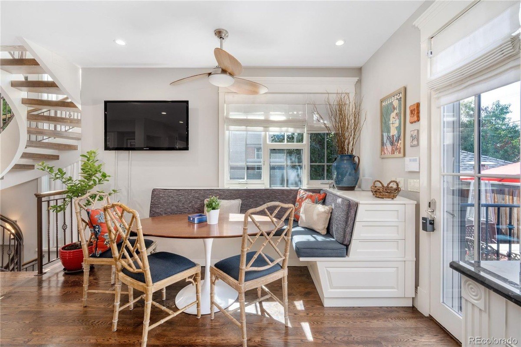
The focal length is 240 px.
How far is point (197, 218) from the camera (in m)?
2.164
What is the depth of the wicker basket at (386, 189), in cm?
218.0
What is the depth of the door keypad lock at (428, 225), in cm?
189.7
